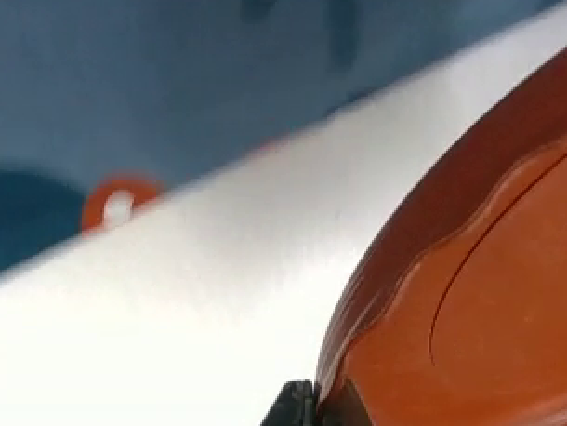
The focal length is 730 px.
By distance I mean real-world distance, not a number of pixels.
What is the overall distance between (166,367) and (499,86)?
164mm

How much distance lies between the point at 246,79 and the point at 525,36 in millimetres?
113

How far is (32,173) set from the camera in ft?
0.698

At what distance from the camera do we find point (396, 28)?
246 mm

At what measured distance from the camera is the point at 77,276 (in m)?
0.235

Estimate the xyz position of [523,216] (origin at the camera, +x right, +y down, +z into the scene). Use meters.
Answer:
(0.045, 0.001, 0.136)

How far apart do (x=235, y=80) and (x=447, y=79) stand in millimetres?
83

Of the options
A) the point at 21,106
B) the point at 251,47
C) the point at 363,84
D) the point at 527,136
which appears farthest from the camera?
the point at 363,84

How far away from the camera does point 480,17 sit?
0.259 metres

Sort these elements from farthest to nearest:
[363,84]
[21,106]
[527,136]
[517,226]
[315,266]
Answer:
[315,266], [363,84], [21,106], [517,226], [527,136]

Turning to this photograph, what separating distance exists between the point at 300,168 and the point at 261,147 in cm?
1.9

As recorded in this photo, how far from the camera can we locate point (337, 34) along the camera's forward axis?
237 millimetres

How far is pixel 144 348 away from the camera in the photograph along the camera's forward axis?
0.259 meters

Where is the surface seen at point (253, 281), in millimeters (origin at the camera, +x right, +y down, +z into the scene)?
(-11, 26, 268)

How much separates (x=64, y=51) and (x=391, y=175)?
0.413ft

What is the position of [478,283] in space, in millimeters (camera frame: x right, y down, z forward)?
(40, 14, 146)

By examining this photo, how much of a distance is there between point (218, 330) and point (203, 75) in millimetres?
97

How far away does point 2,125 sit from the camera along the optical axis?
20.4 cm

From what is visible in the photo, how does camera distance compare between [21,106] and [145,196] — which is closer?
[21,106]

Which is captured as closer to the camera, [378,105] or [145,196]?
[145,196]

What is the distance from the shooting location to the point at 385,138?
26.6 cm

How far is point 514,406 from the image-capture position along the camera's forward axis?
0.621 feet

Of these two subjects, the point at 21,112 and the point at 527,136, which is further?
the point at 21,112
